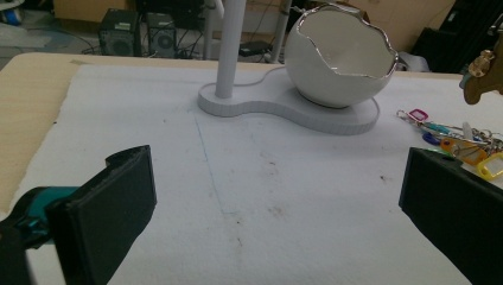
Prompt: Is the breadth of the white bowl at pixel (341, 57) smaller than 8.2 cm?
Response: no

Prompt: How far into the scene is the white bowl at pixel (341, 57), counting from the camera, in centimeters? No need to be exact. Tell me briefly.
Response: 37 cm.

